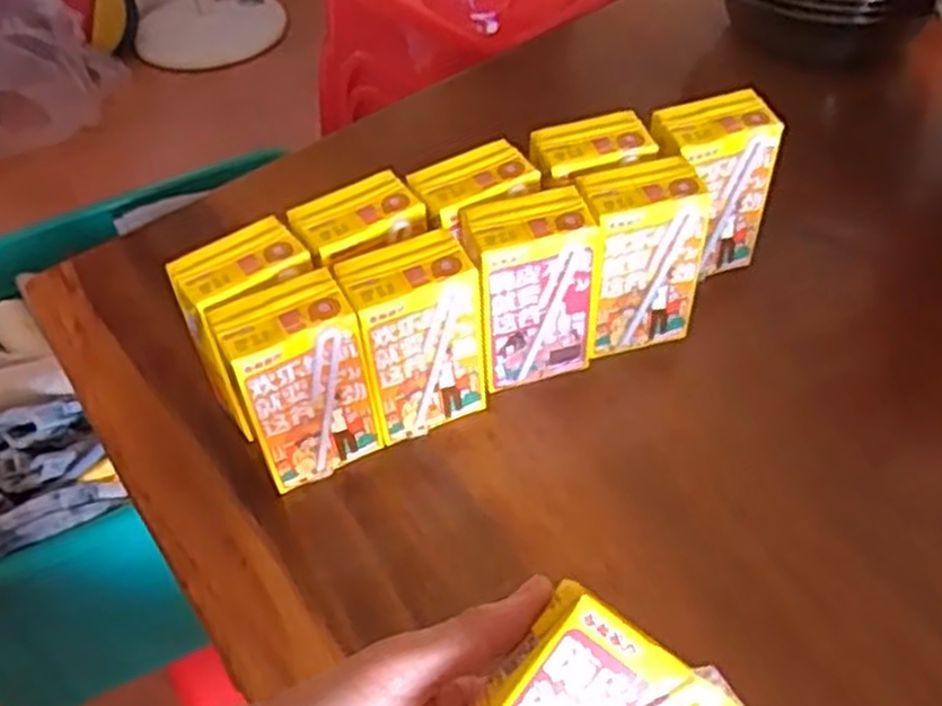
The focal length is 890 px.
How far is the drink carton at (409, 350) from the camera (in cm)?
47.1
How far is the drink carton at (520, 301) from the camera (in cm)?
49.4
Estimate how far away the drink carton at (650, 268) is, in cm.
50.7
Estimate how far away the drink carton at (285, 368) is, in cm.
45.8
